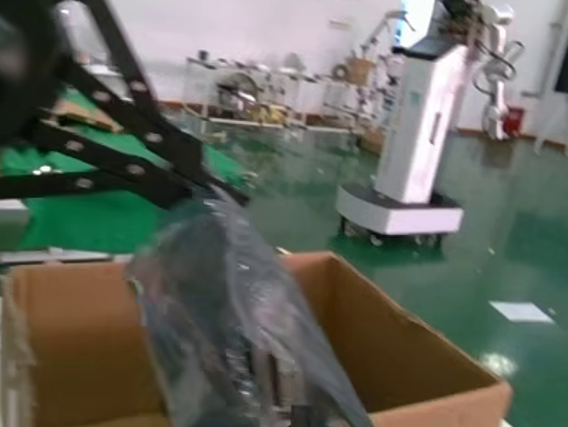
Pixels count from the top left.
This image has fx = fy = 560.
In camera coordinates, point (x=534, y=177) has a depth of 624.1 centimetres.
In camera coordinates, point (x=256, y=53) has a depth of 640.9 centimetres.
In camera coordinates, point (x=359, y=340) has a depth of 53.6 centimetres.
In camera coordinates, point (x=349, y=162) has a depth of 548.2 centimetres.
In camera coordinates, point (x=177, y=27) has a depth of 604.2 centimetres.
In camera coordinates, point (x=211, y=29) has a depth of 616.9 centimetres.
